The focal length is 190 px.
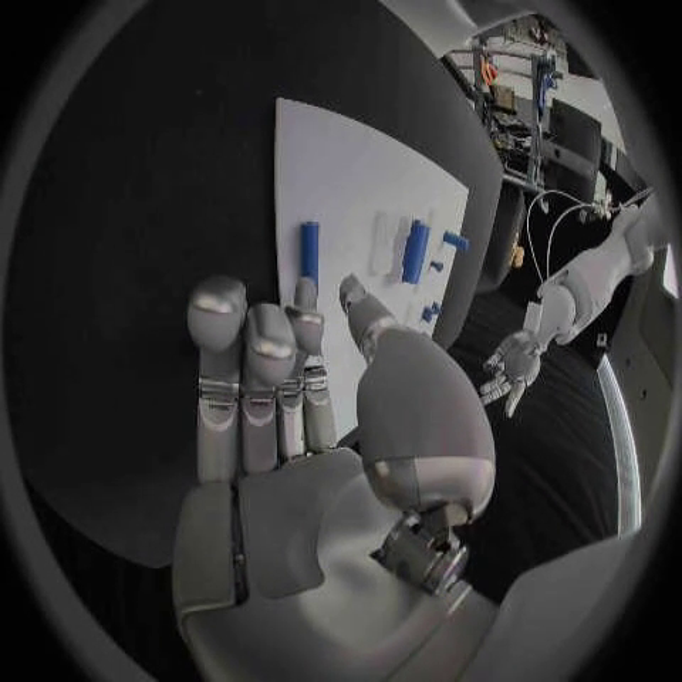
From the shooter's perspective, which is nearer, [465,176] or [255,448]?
[255,448]

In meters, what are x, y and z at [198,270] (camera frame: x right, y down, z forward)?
(-0.096, -0.039, 0.110)

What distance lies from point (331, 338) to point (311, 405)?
106 millimetres

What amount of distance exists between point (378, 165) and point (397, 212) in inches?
2.07

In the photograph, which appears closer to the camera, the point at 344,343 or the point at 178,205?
the point at 178,205

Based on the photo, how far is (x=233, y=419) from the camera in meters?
0.08

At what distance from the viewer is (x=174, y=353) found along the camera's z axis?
0.393 feet

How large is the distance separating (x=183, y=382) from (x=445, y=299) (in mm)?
512

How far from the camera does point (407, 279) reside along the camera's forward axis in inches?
8.52

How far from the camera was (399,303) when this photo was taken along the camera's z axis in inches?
10.91

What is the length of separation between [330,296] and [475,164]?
0.39 meters

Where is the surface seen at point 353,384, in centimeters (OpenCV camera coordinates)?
(2.9, 5.5, 29.1)

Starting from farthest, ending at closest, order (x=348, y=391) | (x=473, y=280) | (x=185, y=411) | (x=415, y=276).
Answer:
1. (x=473, y=280)
2. (x=348, y=391)
3. (x=415, y=276)
4. (x=185, y=411)

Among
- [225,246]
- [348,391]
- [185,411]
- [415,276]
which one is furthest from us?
[348,391]

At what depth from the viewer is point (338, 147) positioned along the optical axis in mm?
123

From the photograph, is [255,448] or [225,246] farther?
[225,246]

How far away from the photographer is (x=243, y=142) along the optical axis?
9.0 cm

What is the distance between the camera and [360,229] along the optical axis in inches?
6.81

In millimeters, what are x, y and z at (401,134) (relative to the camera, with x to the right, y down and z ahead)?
(70, -174, 149)

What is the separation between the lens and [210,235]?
0.349 feet

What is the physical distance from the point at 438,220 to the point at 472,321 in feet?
5.58

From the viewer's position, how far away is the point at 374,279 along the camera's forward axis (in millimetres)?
217

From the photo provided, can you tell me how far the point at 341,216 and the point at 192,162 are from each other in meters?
0.12
